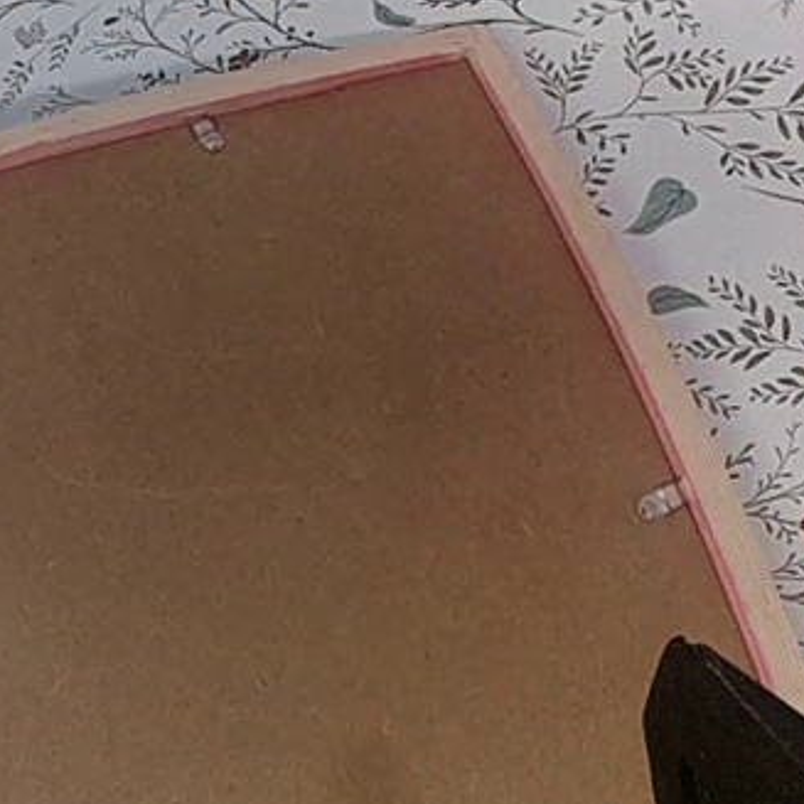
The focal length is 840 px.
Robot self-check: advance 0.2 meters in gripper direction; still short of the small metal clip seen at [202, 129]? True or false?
True.
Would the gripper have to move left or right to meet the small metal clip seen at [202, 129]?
Left.
